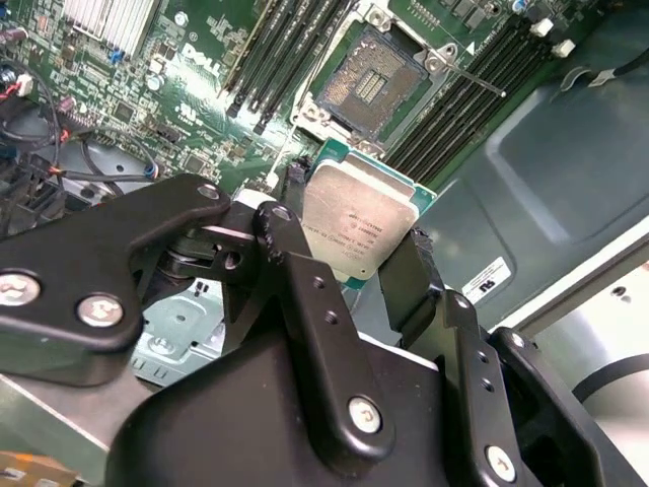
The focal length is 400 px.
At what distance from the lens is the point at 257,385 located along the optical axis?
0.07 m

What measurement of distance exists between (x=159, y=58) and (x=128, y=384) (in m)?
0.25

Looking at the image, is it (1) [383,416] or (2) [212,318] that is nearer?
(1) [383,416]

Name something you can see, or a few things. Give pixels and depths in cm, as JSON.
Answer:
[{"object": "flat silver-grey square cpu", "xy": [360, 217], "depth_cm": 14.7}]

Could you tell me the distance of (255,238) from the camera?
0.361ft

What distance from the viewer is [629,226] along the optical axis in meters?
0.16

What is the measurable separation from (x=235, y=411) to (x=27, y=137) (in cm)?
30.8

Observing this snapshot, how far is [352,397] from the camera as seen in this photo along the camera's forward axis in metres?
0.07

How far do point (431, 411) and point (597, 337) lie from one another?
0.33m

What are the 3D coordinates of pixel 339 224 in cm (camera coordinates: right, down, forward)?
(0.6, -0.6, 14.8)

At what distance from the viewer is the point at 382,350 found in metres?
0.09

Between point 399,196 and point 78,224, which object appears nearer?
point 78,224

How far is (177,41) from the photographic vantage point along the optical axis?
25.4 centimetres

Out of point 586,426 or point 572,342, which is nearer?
point 586,426

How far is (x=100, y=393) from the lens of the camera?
62 millimetres

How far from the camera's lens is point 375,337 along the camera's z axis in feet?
0.94

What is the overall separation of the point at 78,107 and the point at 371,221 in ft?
0.81

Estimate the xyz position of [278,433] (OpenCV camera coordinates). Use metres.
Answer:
(-0.007, 0.030, 0.063)
